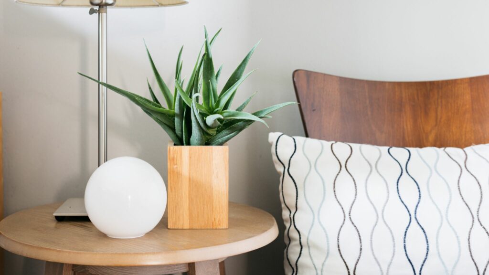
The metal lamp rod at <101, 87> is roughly 1.5 centimeters across.
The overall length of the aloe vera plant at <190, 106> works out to 36.0 centimeters.
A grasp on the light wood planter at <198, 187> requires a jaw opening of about 10.1 centimeters.
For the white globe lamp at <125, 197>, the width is 13.0 centimeters.
